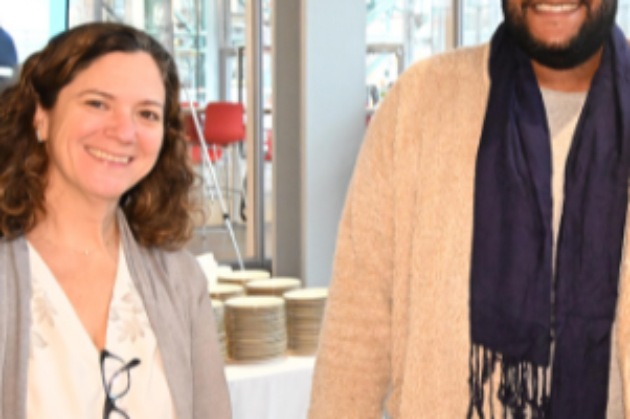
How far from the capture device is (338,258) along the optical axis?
1.68 m

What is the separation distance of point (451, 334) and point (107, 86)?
25.3 inches

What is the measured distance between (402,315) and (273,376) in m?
1.31

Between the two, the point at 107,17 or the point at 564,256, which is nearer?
the point at 564,256

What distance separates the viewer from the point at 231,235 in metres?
5.31

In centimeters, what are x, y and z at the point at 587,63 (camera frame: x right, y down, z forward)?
(46, -25, 158)

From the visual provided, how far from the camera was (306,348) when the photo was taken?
3015 mm

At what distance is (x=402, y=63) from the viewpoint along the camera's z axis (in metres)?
6.17

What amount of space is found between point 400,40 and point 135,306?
4.71 metres

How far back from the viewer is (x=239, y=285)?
10.5ft

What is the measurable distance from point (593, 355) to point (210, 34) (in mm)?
4046

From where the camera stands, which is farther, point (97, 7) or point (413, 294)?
point (97, 7)

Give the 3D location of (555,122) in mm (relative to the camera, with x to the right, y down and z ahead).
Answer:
(406, -146, 1589)

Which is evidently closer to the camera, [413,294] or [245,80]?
[413,294]

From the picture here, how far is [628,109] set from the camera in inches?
59.1

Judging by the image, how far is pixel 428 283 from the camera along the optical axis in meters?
1.55

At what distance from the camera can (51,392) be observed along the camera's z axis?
1454mm

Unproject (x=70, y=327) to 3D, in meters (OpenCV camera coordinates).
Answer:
(-0.34, 0.17, 1.48)

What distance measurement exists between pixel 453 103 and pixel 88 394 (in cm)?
72

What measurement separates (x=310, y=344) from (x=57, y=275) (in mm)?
1545

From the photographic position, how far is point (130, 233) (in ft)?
5.32
